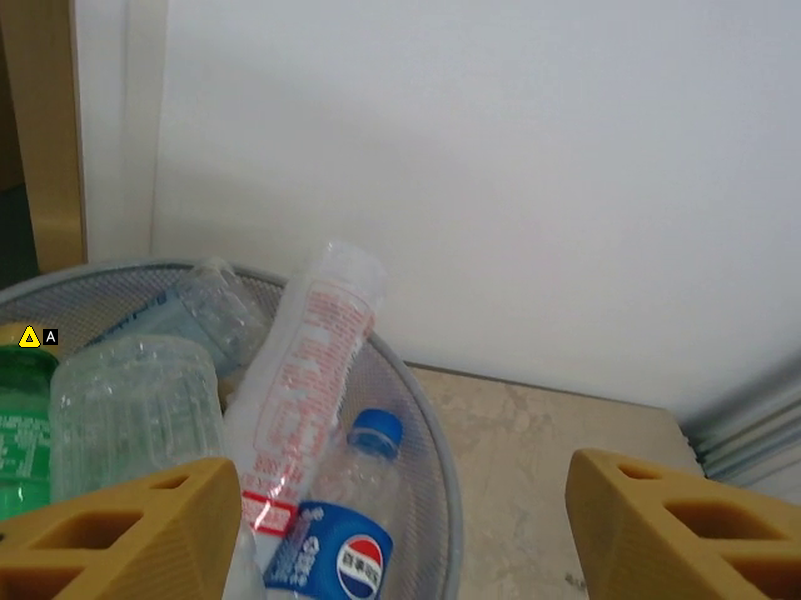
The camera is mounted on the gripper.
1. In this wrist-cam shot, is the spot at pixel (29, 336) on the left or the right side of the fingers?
left
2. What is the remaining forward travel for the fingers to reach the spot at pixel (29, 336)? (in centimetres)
12.3
